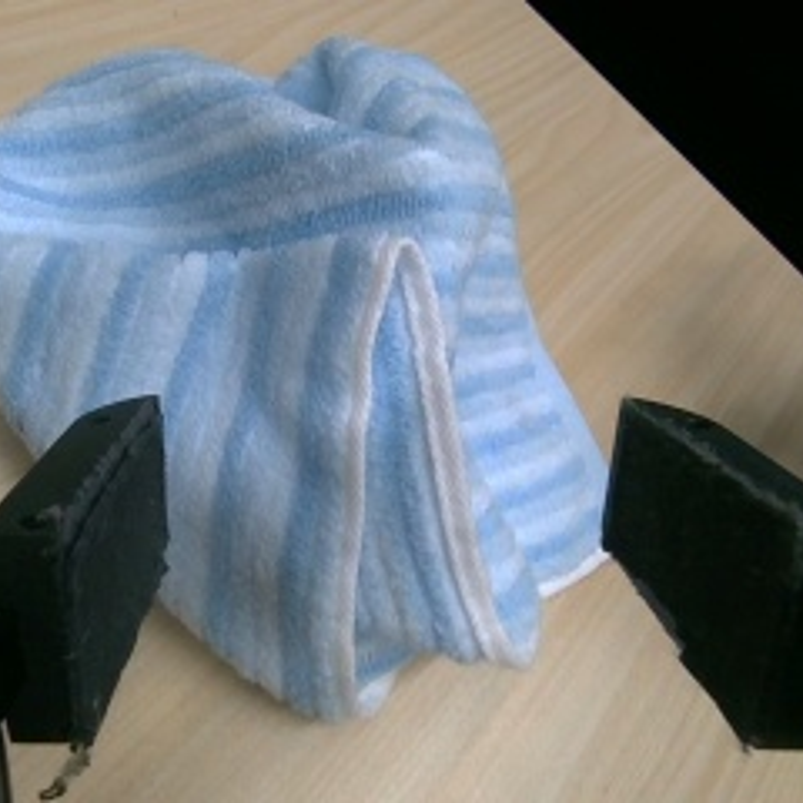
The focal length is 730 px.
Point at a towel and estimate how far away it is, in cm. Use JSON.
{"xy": [286, 352], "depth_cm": 16.1}
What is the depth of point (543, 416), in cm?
23.7
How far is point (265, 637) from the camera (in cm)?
16.3
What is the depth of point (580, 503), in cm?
23.5
